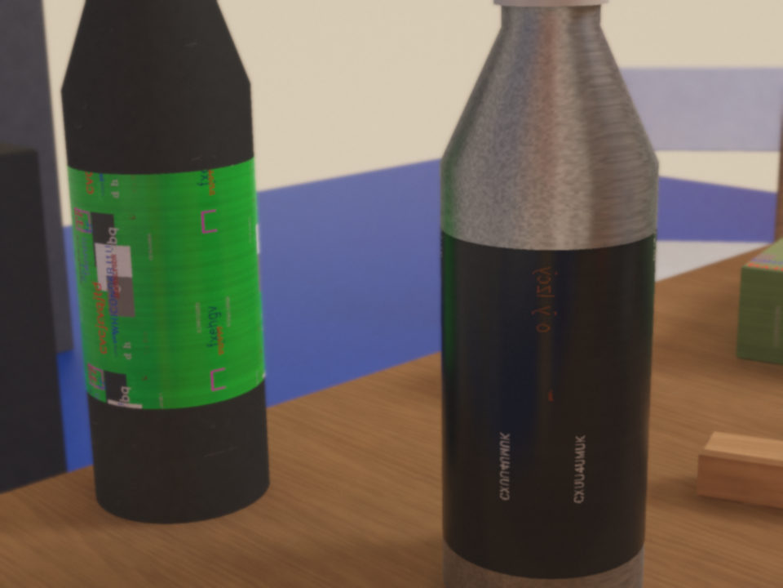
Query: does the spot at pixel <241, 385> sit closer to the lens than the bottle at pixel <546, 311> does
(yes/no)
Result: no
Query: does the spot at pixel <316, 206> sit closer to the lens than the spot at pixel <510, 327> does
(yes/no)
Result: no
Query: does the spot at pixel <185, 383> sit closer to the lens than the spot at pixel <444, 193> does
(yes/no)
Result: no
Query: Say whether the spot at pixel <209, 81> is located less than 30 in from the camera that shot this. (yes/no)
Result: yes
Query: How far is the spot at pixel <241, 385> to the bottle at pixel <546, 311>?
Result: approx. 5.1 in
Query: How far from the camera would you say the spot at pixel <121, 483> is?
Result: approx. 16.3 in
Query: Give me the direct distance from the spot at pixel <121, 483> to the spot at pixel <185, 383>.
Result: approx. 1.7 in
